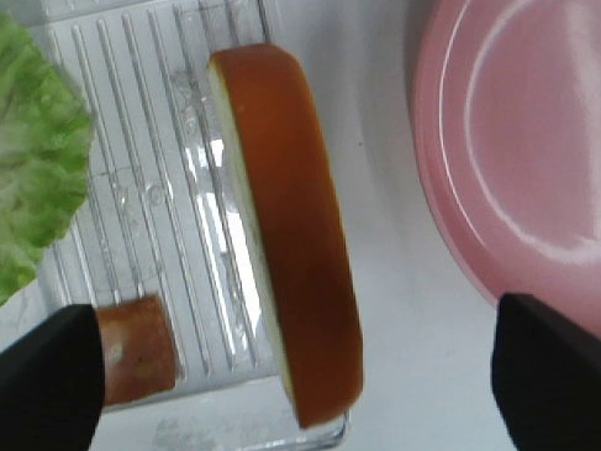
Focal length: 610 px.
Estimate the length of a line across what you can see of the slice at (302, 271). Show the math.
Physical size ≈ 9.3 cm
Edge pixels: (250, 47), (336, 415)
Apparent size = √((336 - 250)² + (415 - 47)²) = 378 px
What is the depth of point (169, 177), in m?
0.270
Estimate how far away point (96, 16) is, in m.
0.262
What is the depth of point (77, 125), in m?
0.264
